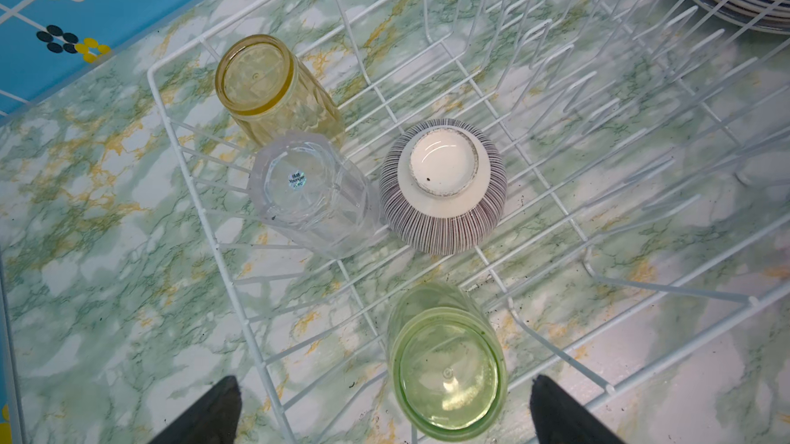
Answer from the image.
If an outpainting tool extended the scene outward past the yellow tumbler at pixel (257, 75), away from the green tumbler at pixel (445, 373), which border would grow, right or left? Left
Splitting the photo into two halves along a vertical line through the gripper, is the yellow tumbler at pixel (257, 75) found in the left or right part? Left
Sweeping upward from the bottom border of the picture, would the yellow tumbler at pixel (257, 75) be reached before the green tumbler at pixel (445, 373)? No
